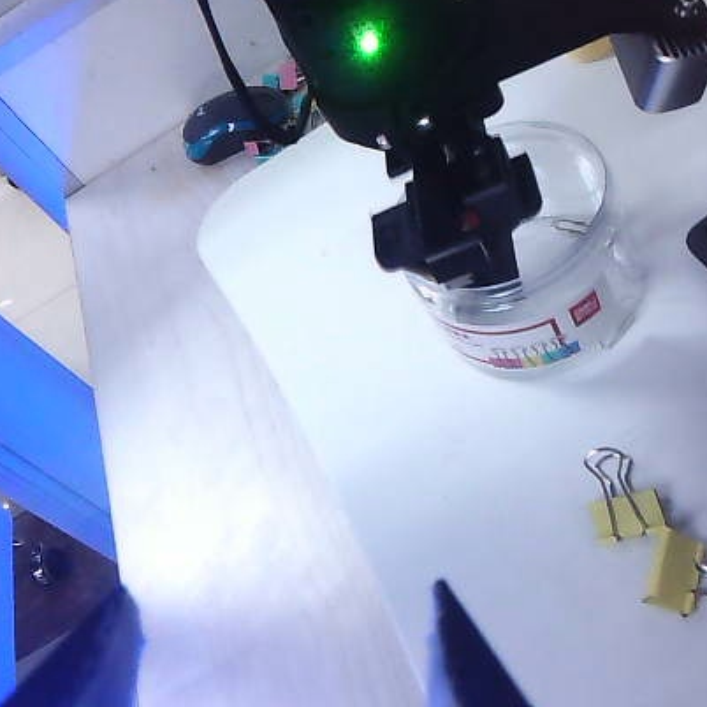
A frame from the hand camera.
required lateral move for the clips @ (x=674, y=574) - Right
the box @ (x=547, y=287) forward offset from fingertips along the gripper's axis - 20 cm
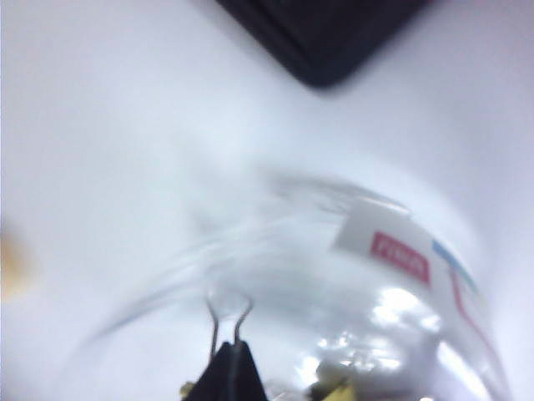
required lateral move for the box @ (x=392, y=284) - Right
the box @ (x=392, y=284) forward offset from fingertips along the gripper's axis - 3 cm
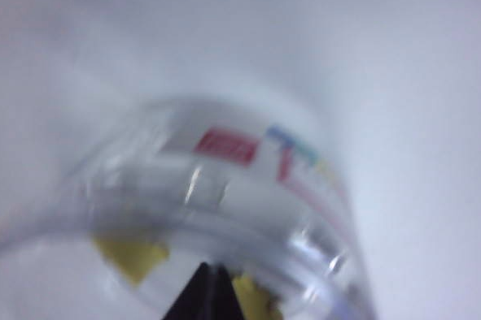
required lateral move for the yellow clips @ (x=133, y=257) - Left
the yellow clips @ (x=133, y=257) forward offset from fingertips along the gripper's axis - 3 cm
